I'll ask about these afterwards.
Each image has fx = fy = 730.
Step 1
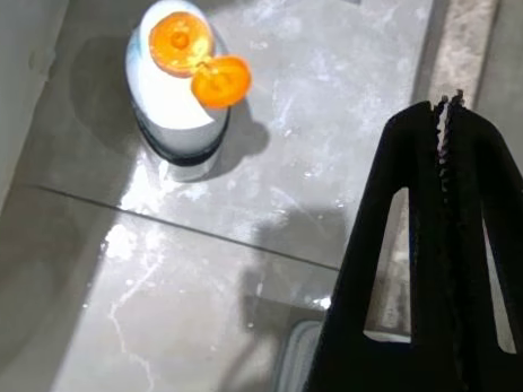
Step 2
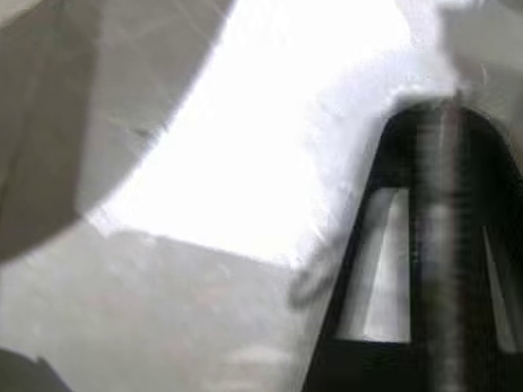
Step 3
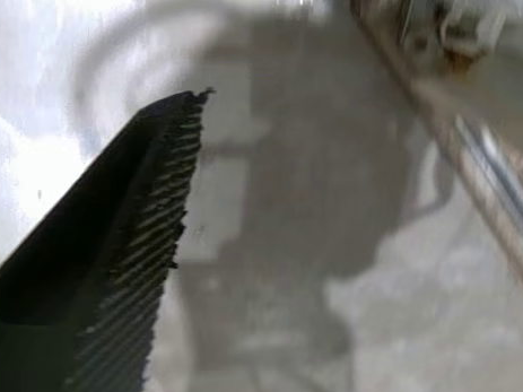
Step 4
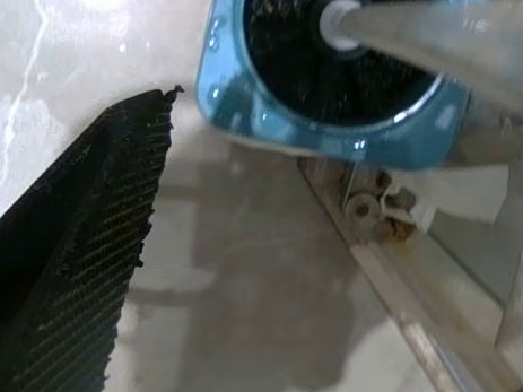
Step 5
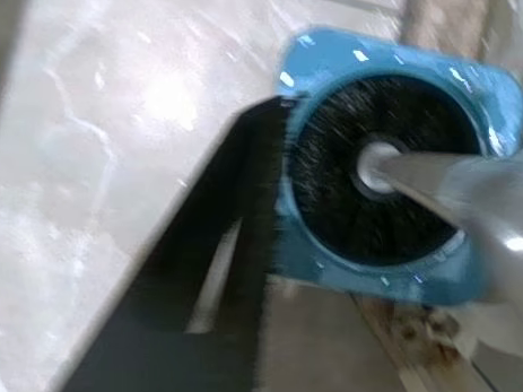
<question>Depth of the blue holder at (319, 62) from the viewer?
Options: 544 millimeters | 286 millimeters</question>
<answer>286 millimeters</answer>
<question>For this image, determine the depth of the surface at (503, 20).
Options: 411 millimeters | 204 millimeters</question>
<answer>411 millimeters</answer>
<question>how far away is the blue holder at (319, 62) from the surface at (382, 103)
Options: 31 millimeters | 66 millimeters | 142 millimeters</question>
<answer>31 millimeters</answer>
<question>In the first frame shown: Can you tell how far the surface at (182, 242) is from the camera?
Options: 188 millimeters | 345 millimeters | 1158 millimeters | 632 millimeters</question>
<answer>632 millimeters</answer>
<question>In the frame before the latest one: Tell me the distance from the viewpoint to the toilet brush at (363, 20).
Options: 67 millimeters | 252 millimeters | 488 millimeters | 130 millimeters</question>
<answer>252 millimeters</answer>
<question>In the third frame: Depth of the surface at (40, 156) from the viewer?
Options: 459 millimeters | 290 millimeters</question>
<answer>459 millimeters</answer>
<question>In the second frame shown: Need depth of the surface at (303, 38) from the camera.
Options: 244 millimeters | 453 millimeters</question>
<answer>453 millimeters</answer>
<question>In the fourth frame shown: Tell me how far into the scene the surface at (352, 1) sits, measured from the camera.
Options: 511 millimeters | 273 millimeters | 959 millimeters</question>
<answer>273 millimeters</answer>
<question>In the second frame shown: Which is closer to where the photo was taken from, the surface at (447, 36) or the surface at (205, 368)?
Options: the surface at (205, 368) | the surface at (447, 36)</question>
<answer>the surface at (447, 36)</answer>
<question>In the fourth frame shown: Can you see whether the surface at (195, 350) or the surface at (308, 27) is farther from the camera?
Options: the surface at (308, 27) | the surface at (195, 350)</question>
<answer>the surface at (195, 350)</answer>
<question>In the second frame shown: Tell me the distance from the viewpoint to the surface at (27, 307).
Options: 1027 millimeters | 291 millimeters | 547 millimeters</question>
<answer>547 millimeters</answer>
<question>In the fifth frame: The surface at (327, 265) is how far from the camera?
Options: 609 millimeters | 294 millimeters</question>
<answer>294 millimeters</answer>
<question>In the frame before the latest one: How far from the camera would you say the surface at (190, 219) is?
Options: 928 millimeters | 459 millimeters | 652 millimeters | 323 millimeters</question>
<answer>459 millimeters</answer>
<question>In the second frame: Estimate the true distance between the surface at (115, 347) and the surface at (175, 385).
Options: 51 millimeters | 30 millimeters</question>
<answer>51 millimeters</answer>
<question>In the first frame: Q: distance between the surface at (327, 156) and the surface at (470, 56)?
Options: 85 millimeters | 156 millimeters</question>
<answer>156 millimeters</answer>
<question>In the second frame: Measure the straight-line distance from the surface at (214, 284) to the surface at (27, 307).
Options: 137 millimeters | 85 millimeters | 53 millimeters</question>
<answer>137 millimeters</answer>
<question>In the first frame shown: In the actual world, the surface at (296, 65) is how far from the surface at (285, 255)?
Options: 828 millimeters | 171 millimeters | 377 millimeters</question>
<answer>171 millimeters</answer>
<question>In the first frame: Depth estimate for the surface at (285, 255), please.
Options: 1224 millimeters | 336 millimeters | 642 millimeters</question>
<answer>642 millimeters</answer>
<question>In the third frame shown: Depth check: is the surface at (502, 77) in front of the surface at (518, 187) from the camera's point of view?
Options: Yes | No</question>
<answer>Yes</answer>
